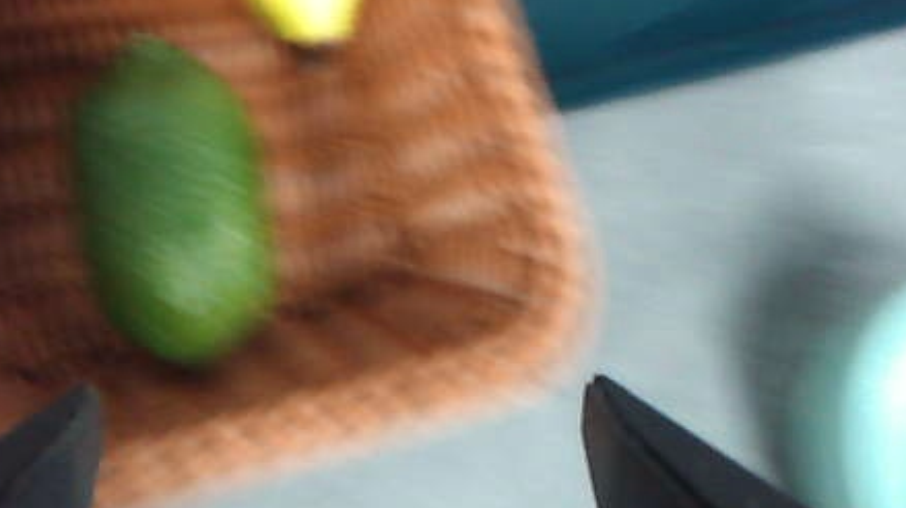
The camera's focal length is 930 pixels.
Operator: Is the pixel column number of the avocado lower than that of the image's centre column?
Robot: yes
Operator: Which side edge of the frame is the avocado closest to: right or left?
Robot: left
